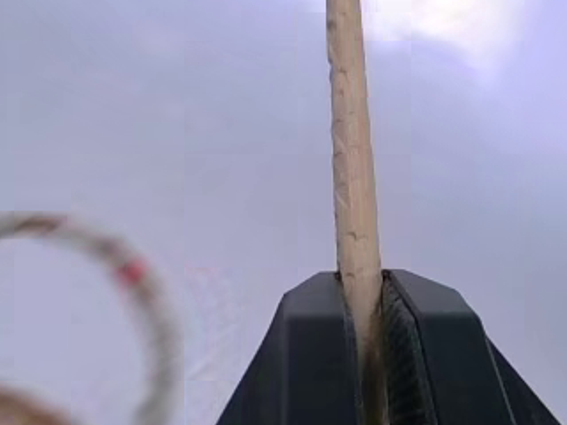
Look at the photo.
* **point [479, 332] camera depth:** 7.4 centimetres
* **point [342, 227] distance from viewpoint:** 9.8 centimetres
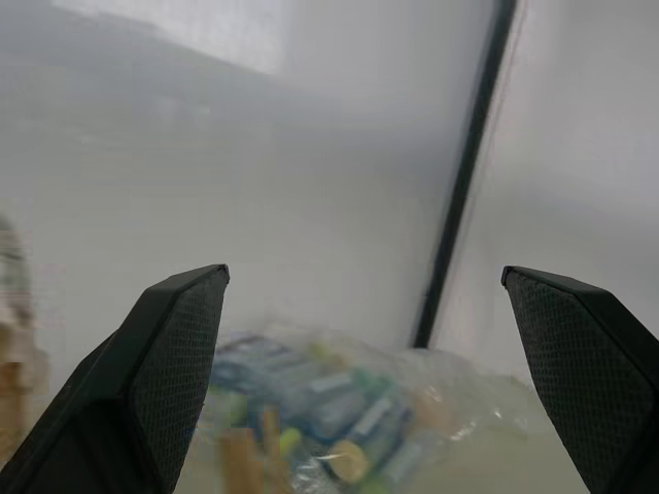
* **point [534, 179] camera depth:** 82.8 centimetres
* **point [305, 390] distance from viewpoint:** 43.2 centimetres
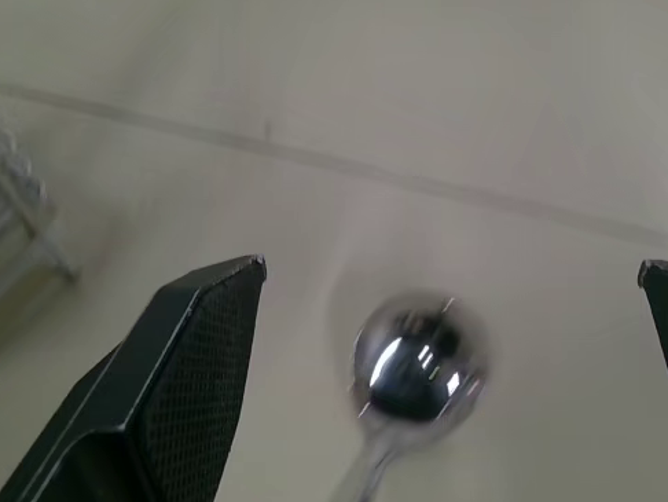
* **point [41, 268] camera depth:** 19.6 centimetres
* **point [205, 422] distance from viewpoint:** 7.4 centimetres
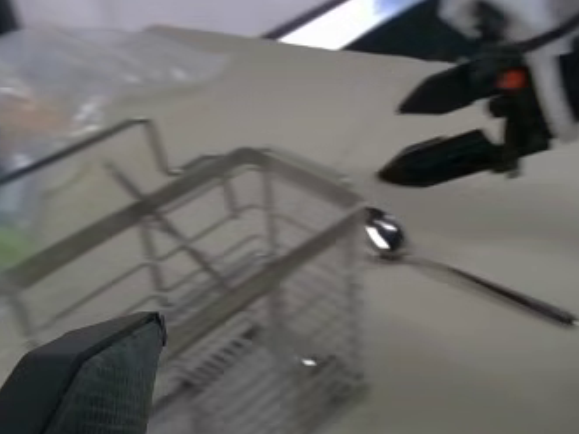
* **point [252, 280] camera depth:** 27.1 centimetres
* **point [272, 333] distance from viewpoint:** 35.1 centimetres
